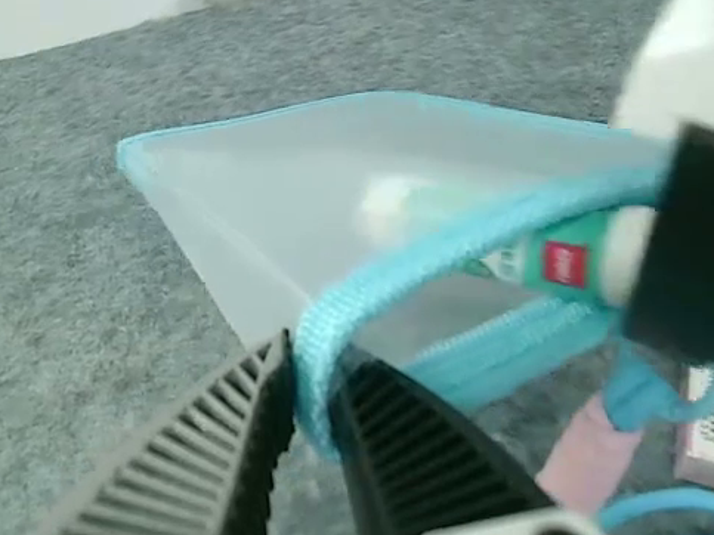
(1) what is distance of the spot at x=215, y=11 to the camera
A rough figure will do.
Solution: around 40 cm
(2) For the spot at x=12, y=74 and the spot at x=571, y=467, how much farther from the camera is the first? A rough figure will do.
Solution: around 19 cm
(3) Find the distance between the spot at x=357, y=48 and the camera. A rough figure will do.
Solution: around 35 cm
